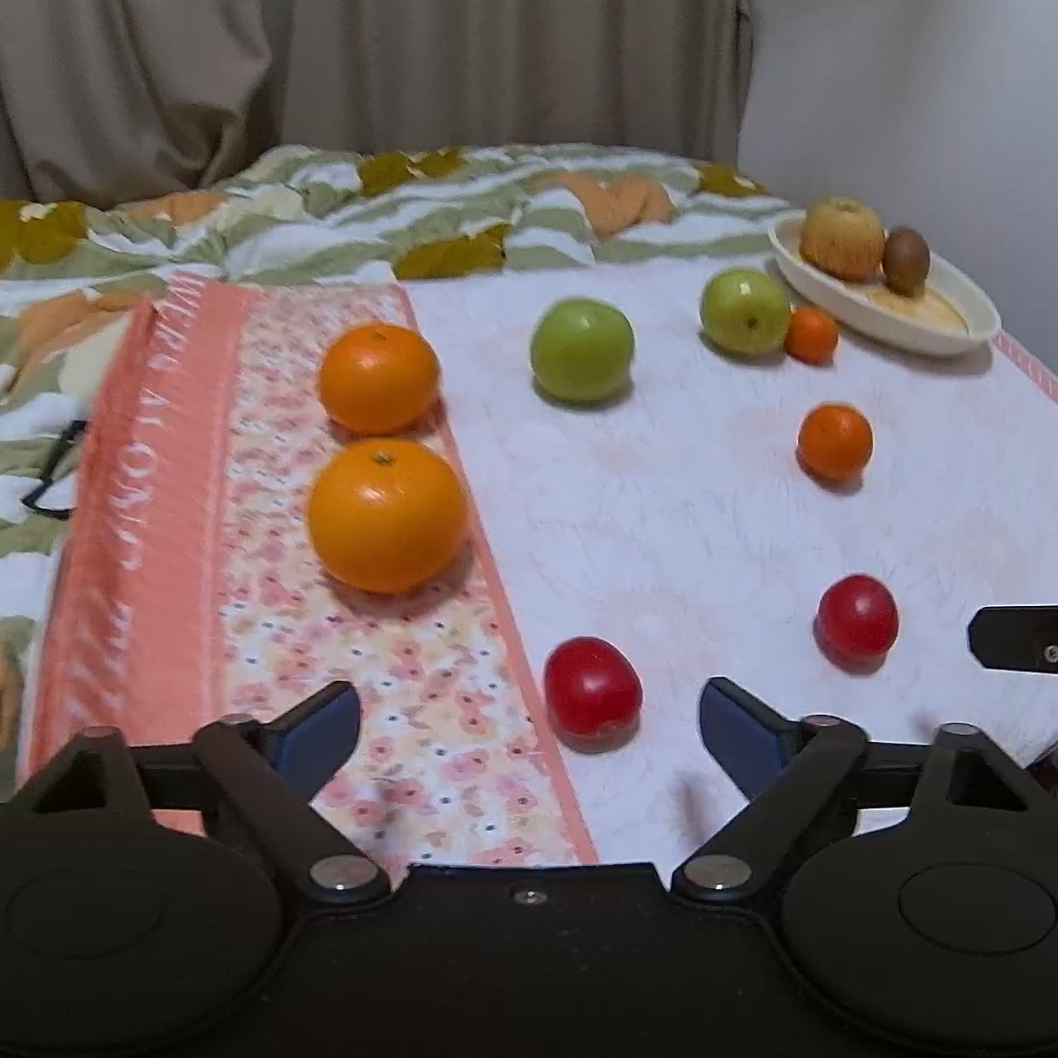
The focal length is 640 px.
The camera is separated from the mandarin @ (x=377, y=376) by 0.267 m.
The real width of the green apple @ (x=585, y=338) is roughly 0.050 m.
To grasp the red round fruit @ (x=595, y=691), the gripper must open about 0.029 m.
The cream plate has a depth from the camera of 0.417 m.
